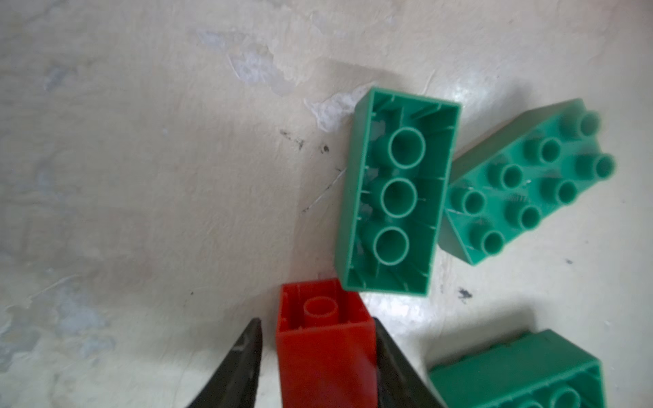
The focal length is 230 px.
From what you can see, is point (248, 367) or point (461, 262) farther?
point (461, 262)

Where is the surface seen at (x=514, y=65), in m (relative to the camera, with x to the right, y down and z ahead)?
(0.088, -0.054, 0.100)

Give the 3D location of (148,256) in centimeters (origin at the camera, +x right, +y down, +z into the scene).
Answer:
(-6.9, 2.3, 9.5)

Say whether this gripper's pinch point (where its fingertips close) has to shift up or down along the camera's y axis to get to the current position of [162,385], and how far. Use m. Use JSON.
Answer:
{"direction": "down", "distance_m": 0.028}

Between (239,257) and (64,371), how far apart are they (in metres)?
0.09

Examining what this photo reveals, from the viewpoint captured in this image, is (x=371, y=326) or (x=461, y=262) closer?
(x=371, y=326)

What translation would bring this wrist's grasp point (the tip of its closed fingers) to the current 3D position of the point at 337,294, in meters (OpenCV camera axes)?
(0.011, -0.012, 0.003)

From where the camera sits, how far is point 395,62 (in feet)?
0.31

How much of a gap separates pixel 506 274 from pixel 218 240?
0.445 ft

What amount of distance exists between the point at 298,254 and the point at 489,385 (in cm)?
9.6

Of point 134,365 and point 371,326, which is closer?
point 371,326

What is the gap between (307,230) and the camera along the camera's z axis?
0.10m

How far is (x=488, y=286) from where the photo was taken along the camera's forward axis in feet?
0.36

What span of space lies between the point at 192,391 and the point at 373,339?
8.8 cm

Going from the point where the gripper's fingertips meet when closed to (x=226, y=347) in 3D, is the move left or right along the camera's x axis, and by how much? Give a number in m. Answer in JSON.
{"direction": "left", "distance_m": 0.038}

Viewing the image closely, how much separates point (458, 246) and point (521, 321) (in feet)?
0.22

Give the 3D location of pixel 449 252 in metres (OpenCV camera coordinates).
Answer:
(0.059, 0.023, 0.099)

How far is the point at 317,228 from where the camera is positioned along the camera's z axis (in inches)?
3.94

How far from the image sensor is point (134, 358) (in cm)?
9.9

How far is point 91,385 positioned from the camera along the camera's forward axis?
0.324 ft

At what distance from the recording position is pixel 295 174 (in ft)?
0.32

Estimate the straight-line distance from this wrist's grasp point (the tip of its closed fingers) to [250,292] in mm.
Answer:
30

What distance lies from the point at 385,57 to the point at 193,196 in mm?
96

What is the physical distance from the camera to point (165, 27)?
0.09 metres

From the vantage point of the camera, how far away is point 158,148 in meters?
0.09
